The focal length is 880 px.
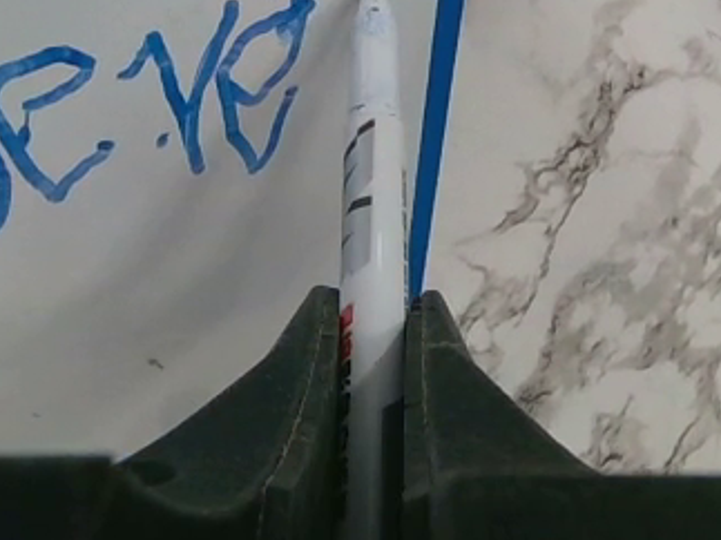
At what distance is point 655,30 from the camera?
1.150ft

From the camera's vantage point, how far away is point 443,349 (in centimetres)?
11.4

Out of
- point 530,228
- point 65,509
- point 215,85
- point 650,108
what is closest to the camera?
point 65,509

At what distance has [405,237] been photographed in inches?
5.20

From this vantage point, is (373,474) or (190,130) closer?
(373,474)

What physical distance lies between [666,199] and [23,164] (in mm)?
266

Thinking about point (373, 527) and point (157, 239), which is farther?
point (157, 239)

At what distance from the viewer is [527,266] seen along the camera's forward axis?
311 millimetres

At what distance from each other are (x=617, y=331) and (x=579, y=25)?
0.394 ft

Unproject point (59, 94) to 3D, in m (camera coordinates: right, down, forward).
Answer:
(-0.047, -0.027, 0.137)

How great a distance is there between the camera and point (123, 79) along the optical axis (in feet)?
0.460

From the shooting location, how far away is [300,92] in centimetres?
16.2

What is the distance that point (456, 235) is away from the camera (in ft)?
0.987

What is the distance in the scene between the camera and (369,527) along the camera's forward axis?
0.103m

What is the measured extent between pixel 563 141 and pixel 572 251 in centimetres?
4.2

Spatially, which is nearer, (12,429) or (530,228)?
(12,429)

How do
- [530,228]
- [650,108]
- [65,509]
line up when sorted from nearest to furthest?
[65,509]
[530,228]
[650,108]

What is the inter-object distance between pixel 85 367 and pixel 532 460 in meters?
0.128

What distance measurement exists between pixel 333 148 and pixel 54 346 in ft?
0.221

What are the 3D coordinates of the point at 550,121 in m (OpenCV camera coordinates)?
(0.072, -0.056, 0.323)

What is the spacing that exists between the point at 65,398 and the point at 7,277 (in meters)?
0.041

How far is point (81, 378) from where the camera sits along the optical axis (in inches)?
7.38

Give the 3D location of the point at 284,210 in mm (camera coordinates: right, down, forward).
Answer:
(-16, -13, 183)
